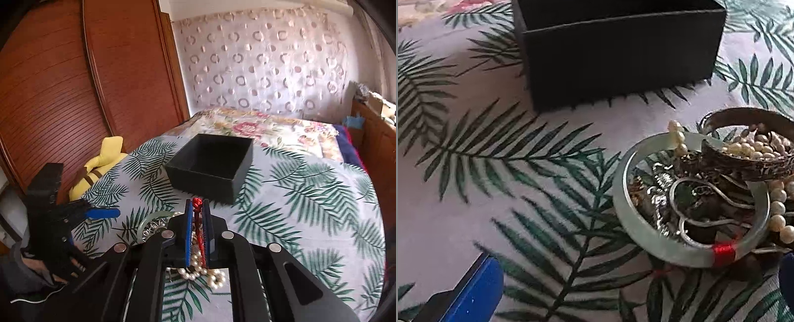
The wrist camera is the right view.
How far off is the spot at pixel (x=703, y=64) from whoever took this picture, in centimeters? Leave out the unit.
21.9
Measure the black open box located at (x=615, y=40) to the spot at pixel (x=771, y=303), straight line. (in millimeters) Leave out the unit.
157
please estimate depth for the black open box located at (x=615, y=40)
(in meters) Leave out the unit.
0.185
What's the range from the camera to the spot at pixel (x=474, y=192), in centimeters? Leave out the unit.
17.3
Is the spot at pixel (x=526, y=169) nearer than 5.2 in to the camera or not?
no
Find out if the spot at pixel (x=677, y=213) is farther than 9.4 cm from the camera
yes
